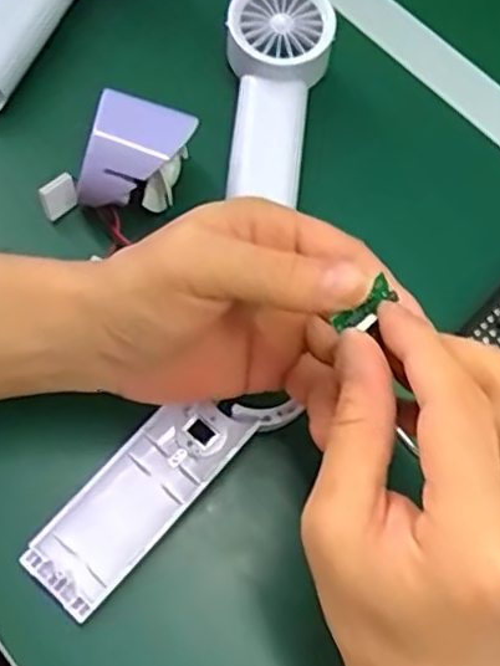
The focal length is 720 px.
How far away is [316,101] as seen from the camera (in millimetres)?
447

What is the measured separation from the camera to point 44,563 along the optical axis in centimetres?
32.7

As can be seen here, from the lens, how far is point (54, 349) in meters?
0.296

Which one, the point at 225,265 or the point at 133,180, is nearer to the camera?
the point at 225,265

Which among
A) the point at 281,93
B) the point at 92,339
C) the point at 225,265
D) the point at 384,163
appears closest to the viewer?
the point at 225,265

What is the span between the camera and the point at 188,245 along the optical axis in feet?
0.857

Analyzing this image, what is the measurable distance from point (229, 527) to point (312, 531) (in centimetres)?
12.1

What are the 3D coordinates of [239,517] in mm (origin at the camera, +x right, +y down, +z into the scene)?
(-5, 91, 354)

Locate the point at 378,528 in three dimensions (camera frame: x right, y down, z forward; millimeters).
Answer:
(41, 62, 227)

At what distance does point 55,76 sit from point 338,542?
1.208ft

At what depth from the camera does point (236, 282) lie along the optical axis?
0.257 m

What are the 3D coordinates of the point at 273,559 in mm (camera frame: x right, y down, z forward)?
(11, 110, 347)

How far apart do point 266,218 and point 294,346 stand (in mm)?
61

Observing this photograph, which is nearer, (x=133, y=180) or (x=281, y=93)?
(x=133, y=180)

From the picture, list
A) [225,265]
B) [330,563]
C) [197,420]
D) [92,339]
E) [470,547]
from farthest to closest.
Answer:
1. [197,420]
2. [92,339]
3. [225,265]
4. [330,563]
5. [470,547]

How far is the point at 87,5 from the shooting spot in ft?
1.570

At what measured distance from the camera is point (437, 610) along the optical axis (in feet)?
0.662

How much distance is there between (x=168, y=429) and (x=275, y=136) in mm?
185

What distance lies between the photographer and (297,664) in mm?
339

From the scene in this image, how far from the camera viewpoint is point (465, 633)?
0.682ft

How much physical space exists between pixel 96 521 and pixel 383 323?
17.7 cm

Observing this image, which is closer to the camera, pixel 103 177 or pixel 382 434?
pixel 382 434

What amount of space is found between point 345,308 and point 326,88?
24.7 centimetres
